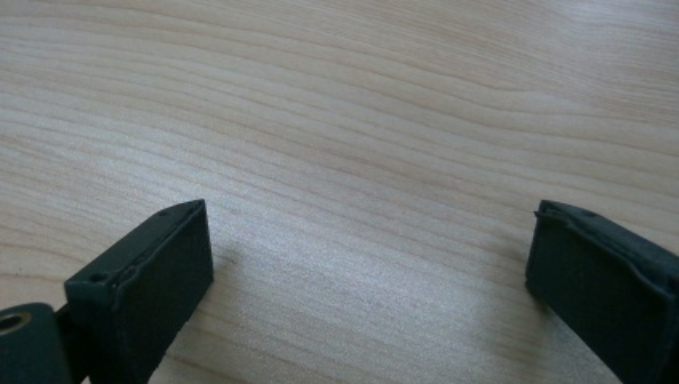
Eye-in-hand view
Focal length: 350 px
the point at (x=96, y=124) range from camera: 12.3 cm
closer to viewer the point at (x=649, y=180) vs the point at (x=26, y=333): the point at (x=26, y=333)
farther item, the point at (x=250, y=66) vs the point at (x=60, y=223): the point at (x=250, y=66)
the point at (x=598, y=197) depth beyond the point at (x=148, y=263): 5.0 cm
